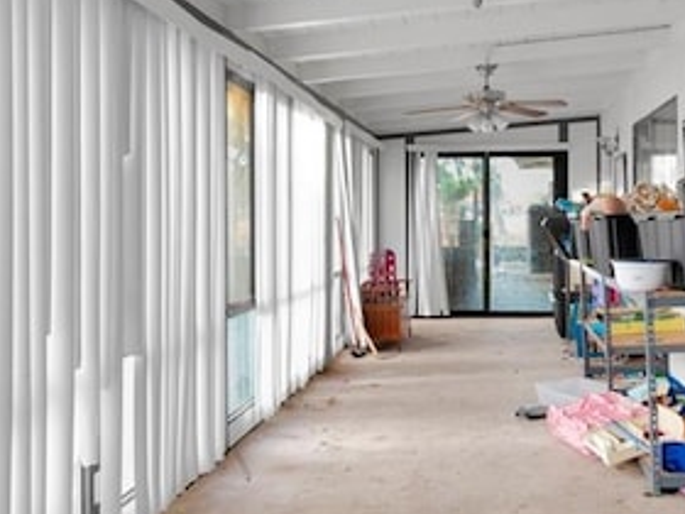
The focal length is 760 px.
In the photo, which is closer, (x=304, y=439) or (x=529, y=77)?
(x=304, y=439)

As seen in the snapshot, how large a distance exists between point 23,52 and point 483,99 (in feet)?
13.0

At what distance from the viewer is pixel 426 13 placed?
4.04 meters

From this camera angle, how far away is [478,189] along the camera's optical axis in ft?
30.0

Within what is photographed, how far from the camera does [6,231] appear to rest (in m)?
2.25

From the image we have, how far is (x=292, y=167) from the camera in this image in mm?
5269

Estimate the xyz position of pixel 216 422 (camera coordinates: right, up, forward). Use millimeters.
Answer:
(-596, -816, 3884)

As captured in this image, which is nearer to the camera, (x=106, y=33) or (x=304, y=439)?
(x=106, y=33)

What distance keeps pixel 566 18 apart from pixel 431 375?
2887 millimetres

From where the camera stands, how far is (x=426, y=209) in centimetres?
921

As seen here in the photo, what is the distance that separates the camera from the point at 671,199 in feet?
11.8

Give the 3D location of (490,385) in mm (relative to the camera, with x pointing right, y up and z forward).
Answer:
(1105, -947, 5469)

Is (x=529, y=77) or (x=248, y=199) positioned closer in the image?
(x=248, y=199)

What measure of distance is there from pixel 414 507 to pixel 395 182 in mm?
6437

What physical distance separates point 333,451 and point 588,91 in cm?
482

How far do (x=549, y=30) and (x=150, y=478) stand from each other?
3.26 metres

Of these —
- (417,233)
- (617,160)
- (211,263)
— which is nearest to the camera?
(211,263)

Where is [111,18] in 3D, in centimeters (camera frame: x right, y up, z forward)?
(-80, 85, 285)

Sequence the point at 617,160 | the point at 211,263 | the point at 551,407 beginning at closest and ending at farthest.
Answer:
the point at 211,263 → the point at 551,407 → the point at 617,160

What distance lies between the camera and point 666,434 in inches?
137

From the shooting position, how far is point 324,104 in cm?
611

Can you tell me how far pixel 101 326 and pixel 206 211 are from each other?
1.04m

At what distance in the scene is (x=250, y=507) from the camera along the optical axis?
130 inches
